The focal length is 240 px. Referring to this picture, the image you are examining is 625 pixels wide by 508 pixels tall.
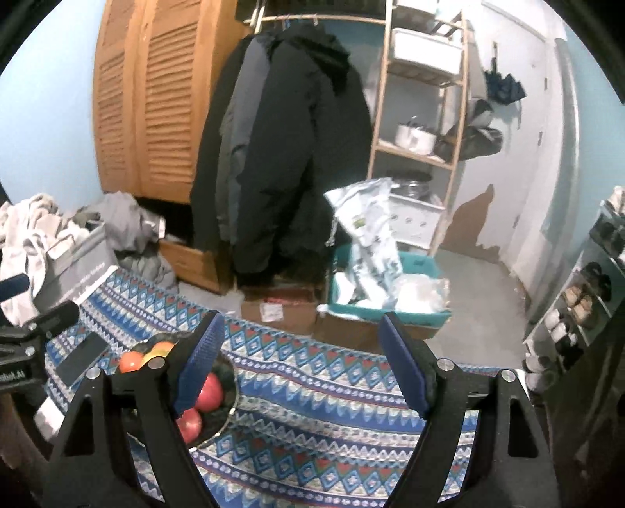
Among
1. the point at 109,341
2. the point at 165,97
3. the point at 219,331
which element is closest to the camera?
the point at 219,331

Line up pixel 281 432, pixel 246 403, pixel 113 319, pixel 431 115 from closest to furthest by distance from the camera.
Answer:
pixel 281 432 → pixel 246 403 → pixel 113 319 → pixel 431 115

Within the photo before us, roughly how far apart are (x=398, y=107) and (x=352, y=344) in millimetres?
945

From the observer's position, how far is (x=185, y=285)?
41.11 inches

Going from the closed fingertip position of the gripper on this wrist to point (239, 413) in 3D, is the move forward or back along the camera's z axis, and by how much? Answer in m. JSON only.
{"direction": "forward", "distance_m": 0.194}

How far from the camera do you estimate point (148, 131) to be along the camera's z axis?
2.238ft

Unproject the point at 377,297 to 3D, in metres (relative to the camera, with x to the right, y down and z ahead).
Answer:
(0.206, 0.124, 0.636)

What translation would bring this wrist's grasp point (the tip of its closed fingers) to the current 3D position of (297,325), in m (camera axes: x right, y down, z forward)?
(-0.017, 0.224, 0.709)

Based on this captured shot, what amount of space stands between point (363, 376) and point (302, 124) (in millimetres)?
589

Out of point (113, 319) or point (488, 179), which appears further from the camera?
point (488, 179)

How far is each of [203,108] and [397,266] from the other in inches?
30.79

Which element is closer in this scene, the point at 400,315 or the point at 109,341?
the point at 109,341

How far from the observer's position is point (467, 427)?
29.2 cm

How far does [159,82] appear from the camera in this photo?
1.868 feet

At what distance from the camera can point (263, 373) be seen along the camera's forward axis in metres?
0.39

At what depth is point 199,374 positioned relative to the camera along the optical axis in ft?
0.26

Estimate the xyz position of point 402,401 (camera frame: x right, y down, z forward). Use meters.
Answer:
(0.187, 0.278, 0.360)

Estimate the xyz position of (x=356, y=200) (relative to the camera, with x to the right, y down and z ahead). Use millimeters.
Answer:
(135, -131, 586)

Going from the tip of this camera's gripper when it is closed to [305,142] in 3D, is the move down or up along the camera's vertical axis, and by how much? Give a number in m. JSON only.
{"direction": "up", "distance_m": 0.319}

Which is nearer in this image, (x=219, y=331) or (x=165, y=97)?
(x=219, y=331)

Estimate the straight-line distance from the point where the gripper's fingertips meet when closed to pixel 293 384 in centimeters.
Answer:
30.7

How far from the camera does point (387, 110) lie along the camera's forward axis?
2.819ft

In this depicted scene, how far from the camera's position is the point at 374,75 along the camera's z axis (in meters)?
0.79

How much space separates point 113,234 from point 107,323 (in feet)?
1.42

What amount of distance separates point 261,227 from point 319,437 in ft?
1.70

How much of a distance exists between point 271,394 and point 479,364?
39.37 inches

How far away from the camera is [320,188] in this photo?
62.7cm
